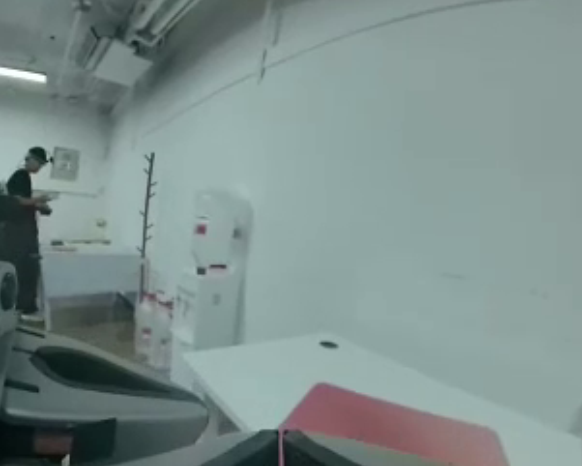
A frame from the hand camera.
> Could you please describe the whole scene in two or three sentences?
The view shows an indoor room with plain pale walls, exposed ducts and pipes overhead, and a white table with a reddish flat item on it in the foreground. Further back there is a water dispenser against the wall, a dark coat stand, and a person in dark clothing and a cap standing by another table. Parts of grey and black equipment are visible along the lower left and bottom edges.
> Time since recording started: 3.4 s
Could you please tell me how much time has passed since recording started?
3.4 seconds
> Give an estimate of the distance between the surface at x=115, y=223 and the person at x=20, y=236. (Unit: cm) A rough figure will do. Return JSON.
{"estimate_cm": 192}
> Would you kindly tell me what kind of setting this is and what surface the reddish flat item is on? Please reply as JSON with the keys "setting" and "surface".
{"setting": "indoor room", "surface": "white table"}
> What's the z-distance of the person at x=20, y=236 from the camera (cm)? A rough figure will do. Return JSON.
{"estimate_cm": 190}
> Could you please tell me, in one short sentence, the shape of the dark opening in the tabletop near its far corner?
It looks like a round hole, seen as an oval from this angle.
